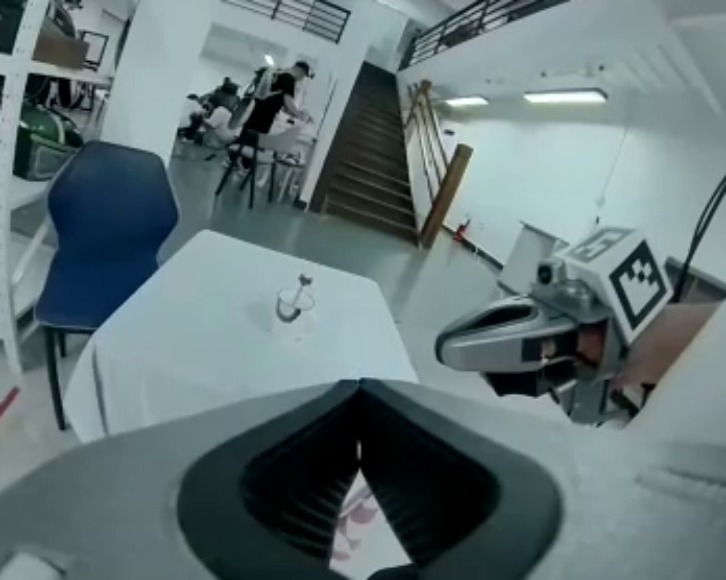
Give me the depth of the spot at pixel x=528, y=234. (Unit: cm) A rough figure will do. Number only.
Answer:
319
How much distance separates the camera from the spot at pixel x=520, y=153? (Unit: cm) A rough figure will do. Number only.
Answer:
373
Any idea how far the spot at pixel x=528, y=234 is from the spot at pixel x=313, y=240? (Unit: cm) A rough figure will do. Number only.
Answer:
233
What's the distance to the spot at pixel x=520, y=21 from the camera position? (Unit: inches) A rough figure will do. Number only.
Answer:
96
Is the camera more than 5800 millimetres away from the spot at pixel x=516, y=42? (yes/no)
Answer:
No.
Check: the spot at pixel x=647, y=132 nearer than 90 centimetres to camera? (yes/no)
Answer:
No.
